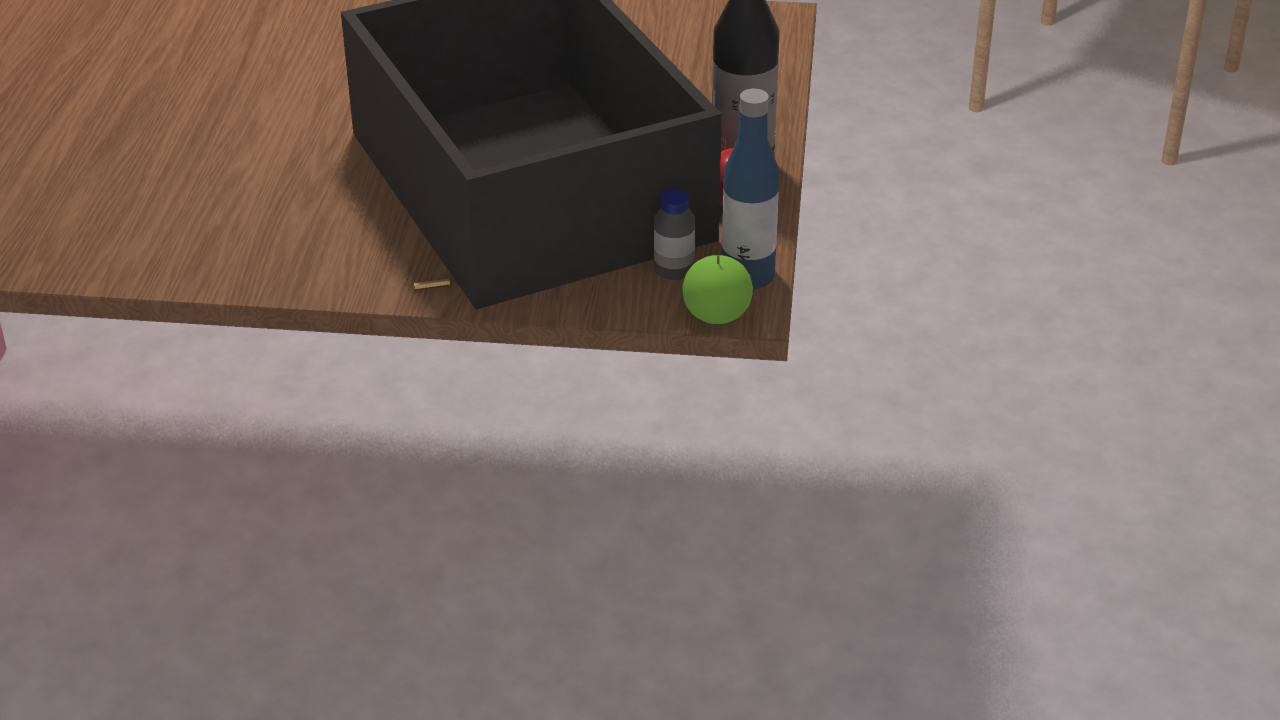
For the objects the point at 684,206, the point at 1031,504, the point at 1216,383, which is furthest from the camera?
the point at 1216,383

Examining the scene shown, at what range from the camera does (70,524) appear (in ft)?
10.227

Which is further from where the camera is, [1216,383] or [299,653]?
[1216,383]

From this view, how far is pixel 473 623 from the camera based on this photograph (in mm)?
2954

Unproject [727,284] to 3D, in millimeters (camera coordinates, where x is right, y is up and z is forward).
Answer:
(93, 80, 2249)

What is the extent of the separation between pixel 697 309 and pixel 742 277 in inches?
2.33

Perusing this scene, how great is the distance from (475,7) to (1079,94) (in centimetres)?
183.3

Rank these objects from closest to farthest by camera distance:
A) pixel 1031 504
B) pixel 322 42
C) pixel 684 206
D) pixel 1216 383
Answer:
pixel 684 206
pixel 322 42
pixel 1031 504
pixel 1216 383

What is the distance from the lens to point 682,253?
233.8 cm

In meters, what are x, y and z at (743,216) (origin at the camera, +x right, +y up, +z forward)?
(0.112, 0.155, 2.285)

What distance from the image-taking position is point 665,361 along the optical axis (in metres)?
3.416

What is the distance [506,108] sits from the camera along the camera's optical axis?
8.661ft

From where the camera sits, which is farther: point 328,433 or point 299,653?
point 328,433

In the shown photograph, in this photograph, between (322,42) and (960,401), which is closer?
(322,42)

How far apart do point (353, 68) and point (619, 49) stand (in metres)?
0.318

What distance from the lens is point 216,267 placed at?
238.1 centimetres

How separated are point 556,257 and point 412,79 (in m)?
0.388

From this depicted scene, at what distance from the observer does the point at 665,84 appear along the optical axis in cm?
239.9

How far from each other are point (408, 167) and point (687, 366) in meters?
1.078

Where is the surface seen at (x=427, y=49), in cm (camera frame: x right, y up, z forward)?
(-25.8, 37.7, 256.1)

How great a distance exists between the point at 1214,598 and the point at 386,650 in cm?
116.7

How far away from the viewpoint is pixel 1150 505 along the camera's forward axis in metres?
3.140

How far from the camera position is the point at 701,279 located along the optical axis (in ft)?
7.394
